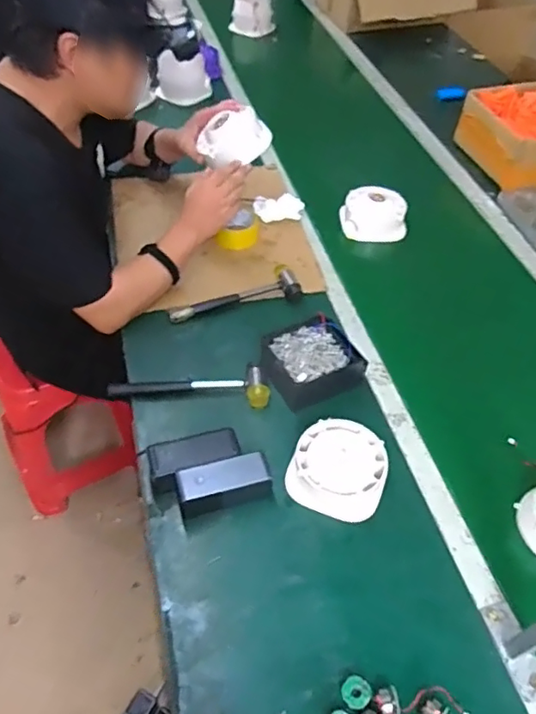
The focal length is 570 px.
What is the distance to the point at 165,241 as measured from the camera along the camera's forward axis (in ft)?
3.33

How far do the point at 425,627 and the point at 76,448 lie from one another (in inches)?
48.67

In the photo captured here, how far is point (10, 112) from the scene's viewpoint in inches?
38.13

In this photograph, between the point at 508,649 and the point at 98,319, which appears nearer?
the point at 508,649

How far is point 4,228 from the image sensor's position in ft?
3.61

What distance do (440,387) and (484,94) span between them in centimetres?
85.0

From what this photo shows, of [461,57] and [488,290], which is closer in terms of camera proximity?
[488,290]

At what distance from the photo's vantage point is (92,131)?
110.6cm

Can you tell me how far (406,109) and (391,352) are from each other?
2.893 ft

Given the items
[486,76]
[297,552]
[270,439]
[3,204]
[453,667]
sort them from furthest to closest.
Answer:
[486,76] → [3,204] → [270,439] → [297,552] → [453,667]

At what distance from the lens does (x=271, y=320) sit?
105.5 cm

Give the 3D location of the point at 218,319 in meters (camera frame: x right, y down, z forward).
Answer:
(-0.091, -0.069, 1.047)

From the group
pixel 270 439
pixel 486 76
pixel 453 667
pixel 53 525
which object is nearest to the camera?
pixel 453 667

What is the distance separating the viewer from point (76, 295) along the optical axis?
1.24 m

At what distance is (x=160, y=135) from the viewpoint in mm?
1220

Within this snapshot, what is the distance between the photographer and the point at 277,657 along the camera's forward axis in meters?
0.67

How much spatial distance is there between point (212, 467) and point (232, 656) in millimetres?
236

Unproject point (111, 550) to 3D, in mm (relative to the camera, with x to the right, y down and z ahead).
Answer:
(-407, 502, 1454)

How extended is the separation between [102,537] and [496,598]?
1059 mm

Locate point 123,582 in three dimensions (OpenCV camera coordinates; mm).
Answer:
(-362, 563, 1398)

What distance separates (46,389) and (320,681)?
0.91m

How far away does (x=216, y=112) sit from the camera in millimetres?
1077

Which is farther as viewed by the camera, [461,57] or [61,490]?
[461,57]
